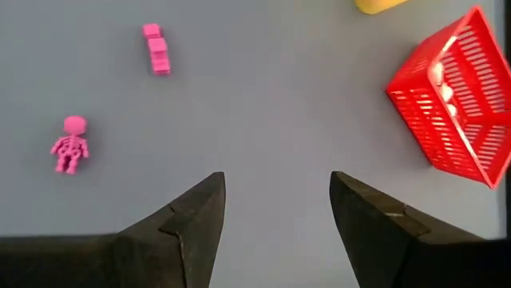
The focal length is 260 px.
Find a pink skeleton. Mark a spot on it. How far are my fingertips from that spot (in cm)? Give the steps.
Where the fingertips would meet: at (280, 188), depth ≈ 10.9 cm
Pink skeleton: at (69, 144), depth ≈ 15.3 cm
Forward = object depth − fingertip depth = 15.3 − 10.9 = 4.4 cm
Right of the fingertips ≈ -12.1 cm
Down from the fingertips ≈ -1.8 cm
Total distance = √(forward² + right² + down²) = √(4.4² + (-12.1)² + (-1.8)²) = 13.0 cm
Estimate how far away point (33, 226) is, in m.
0.15
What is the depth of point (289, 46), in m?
0.23
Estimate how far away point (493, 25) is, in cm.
36.9
